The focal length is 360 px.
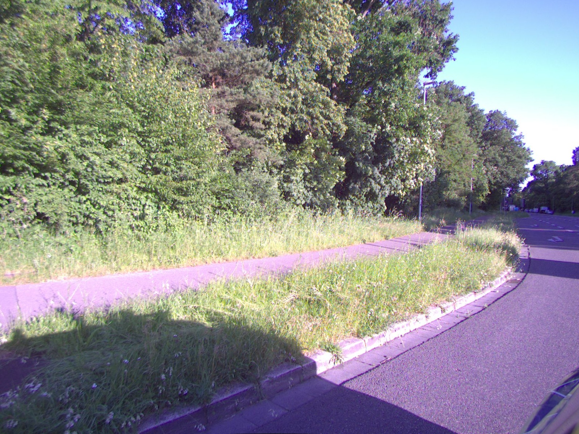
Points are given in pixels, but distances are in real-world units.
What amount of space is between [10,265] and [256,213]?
6911mm

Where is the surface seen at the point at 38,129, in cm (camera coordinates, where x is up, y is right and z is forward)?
(204, -605, 839)

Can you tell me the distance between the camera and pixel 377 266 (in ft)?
20.7

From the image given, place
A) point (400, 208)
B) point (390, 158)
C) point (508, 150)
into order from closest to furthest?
point (390, 158) → point (400, 208) → point (508, 150)

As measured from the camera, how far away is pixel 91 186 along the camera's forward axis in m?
7.48

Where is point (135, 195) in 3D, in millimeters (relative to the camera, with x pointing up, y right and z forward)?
(503, -3810, 8696)

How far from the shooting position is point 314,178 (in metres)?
15.0

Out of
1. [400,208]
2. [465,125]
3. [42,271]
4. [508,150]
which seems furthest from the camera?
[508,150]

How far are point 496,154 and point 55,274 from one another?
2891 inches

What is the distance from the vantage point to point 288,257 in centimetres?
909

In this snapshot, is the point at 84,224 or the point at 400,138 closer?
the point at 84,224

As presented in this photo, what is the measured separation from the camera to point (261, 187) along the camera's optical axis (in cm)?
1264

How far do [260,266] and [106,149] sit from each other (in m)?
4.26

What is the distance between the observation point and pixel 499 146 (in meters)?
65.8

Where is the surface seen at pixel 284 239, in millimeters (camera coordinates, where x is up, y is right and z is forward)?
(-648, -156, 10722)

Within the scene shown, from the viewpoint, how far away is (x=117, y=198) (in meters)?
7.93

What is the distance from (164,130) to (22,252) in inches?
169

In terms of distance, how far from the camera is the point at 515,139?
223 feet

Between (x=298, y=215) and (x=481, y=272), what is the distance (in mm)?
7439

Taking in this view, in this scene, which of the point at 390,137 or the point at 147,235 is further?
the point at 390,137

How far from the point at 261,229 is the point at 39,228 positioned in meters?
5.41

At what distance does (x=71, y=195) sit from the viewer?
8.88 m
